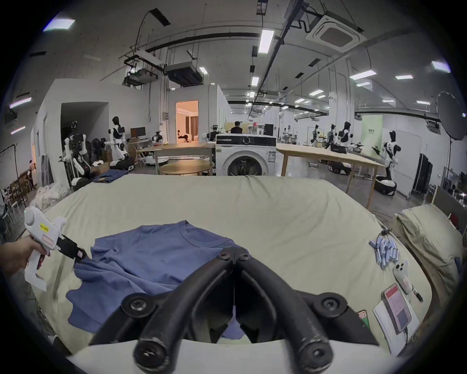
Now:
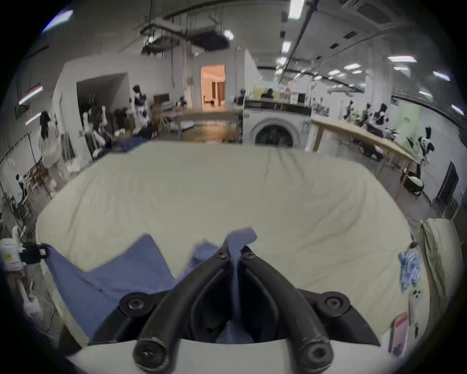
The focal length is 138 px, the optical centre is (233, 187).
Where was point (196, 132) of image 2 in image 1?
[172, 166]
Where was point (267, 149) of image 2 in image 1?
[239, 178]
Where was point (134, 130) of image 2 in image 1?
[112, 163]
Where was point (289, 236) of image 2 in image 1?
[260, 240]
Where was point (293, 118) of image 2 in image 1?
[260, 149]
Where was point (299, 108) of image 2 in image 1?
[266, 140]
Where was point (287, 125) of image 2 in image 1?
[256, 155]
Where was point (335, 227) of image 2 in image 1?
[300, 230]
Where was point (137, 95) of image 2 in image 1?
[116, 126]
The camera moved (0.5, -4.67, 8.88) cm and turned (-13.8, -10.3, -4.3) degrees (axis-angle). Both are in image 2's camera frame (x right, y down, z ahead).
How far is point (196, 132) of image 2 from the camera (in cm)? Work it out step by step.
Match in image 1: (172, 166)
Lens distortion: too large to triangulate
Depth by eye ≈ 166.3 cm
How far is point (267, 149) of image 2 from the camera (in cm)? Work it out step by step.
Match in image 1: (239, 178)
Lens distortion: small
With the camera's turn undone = (239, 178) rotated by (13.8, 10.3, 4.3) degrees = (267, 144)
Shift in y = 144 - 149 = -5 px, too small to triangulate
Depth by eye ≈ 75.8 cm
